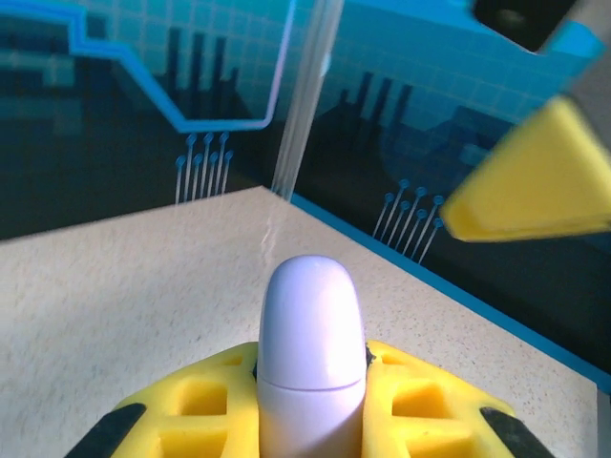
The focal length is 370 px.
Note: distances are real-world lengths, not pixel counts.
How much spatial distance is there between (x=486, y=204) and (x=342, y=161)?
0.697m

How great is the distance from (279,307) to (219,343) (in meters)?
0.395

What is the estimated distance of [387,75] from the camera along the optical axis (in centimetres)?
69.6

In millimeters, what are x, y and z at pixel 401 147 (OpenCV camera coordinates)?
(184, -155, 712)

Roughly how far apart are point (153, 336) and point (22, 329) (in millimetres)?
129

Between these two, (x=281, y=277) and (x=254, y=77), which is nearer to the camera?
(x=281, y=277)

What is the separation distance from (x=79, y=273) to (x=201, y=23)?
15.95 inches

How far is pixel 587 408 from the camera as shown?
49.1 centimetres

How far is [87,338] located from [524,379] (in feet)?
1.829

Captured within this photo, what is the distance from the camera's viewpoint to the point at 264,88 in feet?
2.385

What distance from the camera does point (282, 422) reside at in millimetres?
61

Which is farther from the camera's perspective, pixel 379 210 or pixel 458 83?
pixel 379 210

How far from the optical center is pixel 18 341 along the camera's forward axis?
1.216ft

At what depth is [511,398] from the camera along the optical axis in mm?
473

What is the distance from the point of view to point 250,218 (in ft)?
2.347

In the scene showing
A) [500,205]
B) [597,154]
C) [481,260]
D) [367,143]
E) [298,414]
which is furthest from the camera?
[367,143]

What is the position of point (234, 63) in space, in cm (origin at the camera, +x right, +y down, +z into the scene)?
(-12.4, -28.8, 64.5)

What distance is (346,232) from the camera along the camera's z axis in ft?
2.602

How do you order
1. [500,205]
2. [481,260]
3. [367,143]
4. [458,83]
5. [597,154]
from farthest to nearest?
[367,143], [481,260], [458,83], [500,205], [597,154]

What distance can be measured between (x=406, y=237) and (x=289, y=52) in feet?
1.424

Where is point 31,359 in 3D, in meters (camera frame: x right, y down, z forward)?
(-0.267, 0.127, 0.357)

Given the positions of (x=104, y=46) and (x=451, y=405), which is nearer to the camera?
(x=451, y=405)

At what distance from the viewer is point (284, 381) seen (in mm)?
61
